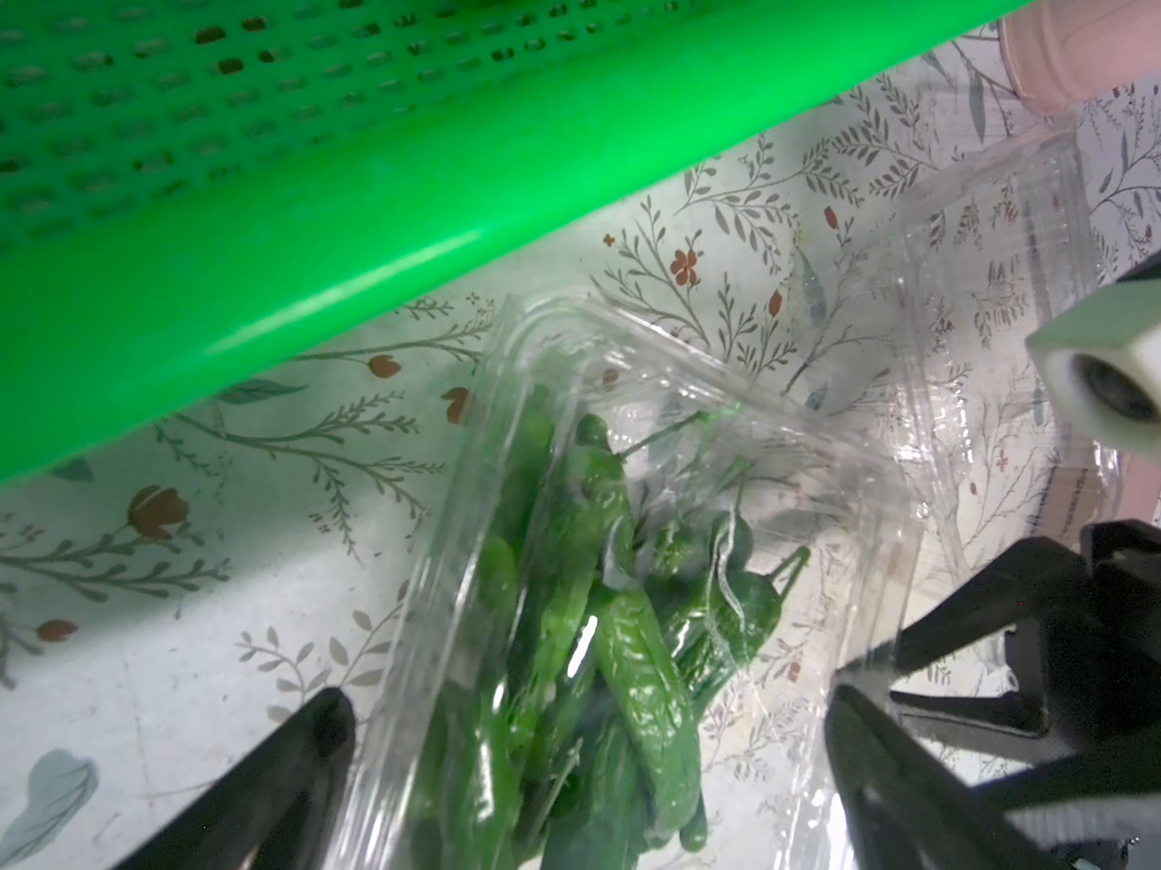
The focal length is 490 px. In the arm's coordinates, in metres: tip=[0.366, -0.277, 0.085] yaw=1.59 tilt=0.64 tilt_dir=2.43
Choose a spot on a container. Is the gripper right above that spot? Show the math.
Container: at (723, 454)
Going straight down, the gripper lands at: (524, 642)
Gap right in the picture ≈ 0.094 m
Gap up in the picture ≈ 0.042 m
Picture right, in the arm's axes = (cos(yaw), sin(yaw)) = (cos(1.59), sin(1.59)) = (-0.019, 1.000)
Picture up, in the arm's axes = (-sin(yaw), cos(yaw)) = (-1.000, -0.019)
Move = gap right × picture right + gap up × picture up = 0.094 × (-0.019, 1.000) + 0.042 × (-1.000, -0.019) = (-0.044, 0.093) m
Goal = tip + move = (0.366, -0.277) + (-0.044, 0.093) = (0.322, -0.184) m
Length of the move = √((-0.044)² + 0.093²) = 0.103 m
Lined up (within 0.02 m)? 0.103 ≥ 0.02, so no
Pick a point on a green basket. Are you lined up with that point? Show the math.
Green basket: at (93, 194)
Going straight down, the gripper lands at: (524, 642)
Gap right in the picture ≈ -0.091 m
Gap up in the picture ≈ 0.100 m
Picture right, in the arm's axes = (cos(yaw), sin(yaw)) = (cos(1.59), sin(1.59)) = (-0.019, 1.000)
Picture up, in the arm's axes = (-sin(yaw), cos(yaw)) = (-1.000, -0.019)
Move = gap right × picture right + gap up × picture up = -0.091 × (-0.019, 1.000) + 0.100 × (-1.000, -0.019) = (-0.098, -0.093) m
Goal = tip + move = (0.366, -0.277) + (-0.098, -0.093) = (0.268, -0.370) m
Length of the move = √((-0.098)² + (-0.093)²) = 0.135 m
Lined up (within 0.02 m)? 0.135 ≥ 0.02, so no
